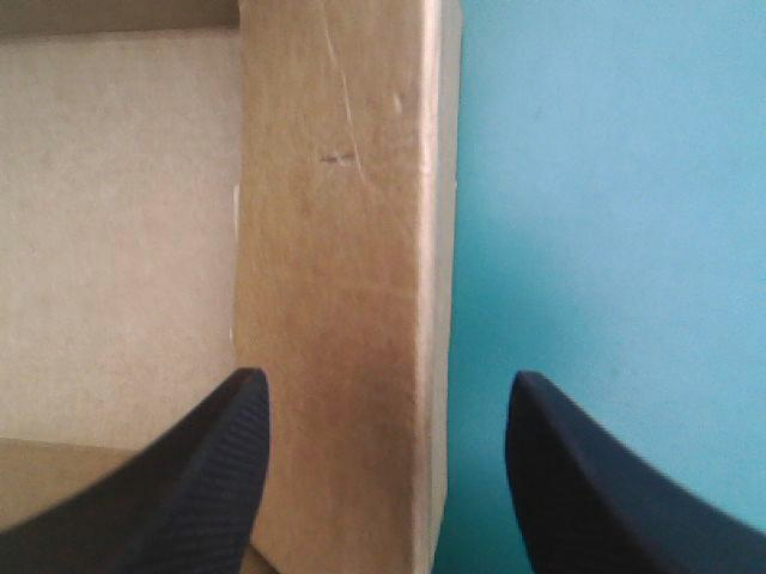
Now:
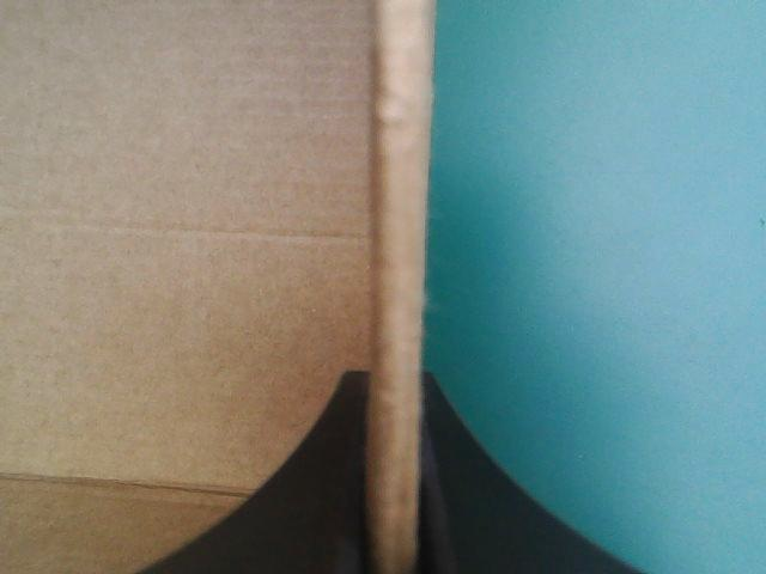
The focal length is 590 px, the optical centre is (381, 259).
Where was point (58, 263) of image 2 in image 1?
out of view
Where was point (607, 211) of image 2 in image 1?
[691, 126]
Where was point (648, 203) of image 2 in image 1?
[743, 117]
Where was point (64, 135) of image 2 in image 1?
out of view
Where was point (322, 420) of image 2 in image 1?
on the gripper
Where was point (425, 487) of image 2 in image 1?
on the gripper
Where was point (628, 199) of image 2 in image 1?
[719, 111]
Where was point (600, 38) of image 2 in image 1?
out of view
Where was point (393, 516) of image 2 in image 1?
moved
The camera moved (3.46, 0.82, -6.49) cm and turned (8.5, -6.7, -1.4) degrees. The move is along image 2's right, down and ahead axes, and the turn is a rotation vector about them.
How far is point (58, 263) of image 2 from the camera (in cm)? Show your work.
Match in image 1: out of view, so can't triangulate
Depth ≈ 17.3 cm
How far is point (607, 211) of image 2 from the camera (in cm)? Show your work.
Match in image 1: (691, 126)
Lens distortion: small
Corrected for the turn = (691, 126) rotated by (-8.5, 6.7, 1.4) degrees = (779, 218)
Parallax in x = 779 − 607 = 172 px
Pixels from centre = 779 − 381 = 398 px
Depth = (focal length × move right − pixels from centre × move ahead) / parallax = (590 × 3.46 − 398 × (-6.49)) / 172 = (2041.4 − (-2583.02)) / 172 = 4624.42 / 172 = 26.9 cm
